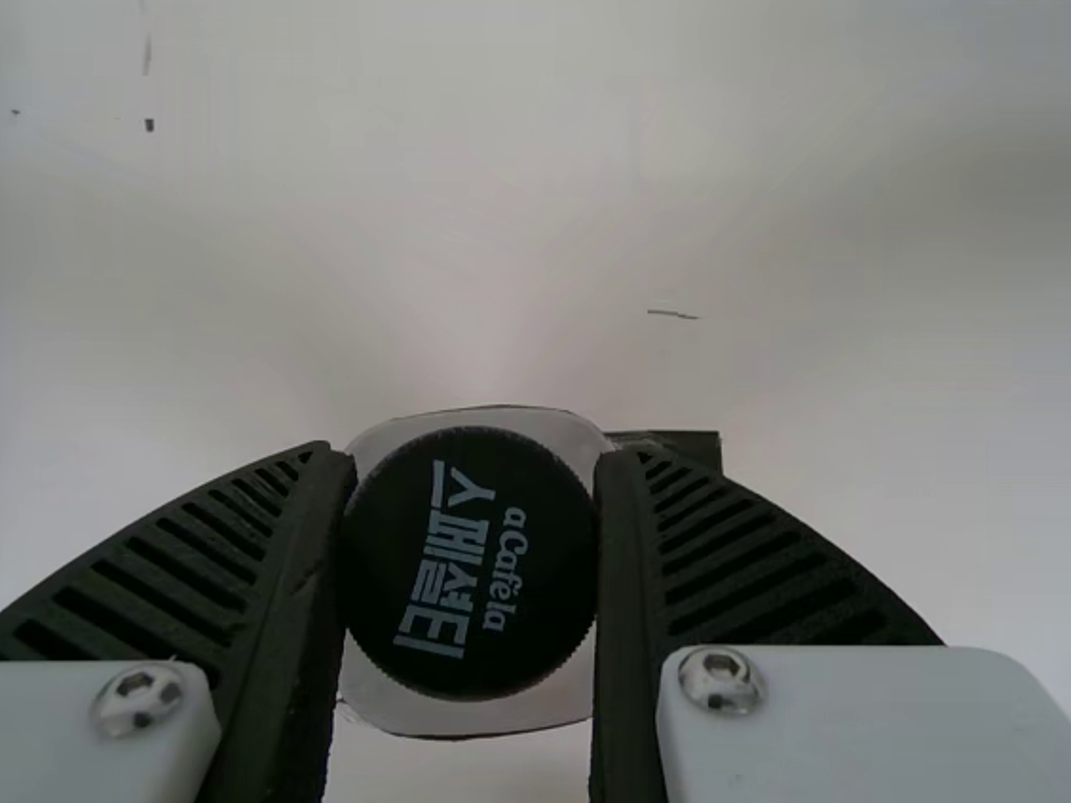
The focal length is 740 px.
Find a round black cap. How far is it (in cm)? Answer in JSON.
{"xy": [469, 547], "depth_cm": 10.6}
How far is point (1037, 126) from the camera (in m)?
0.401
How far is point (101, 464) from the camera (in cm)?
31.1
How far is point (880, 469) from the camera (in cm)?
35.3
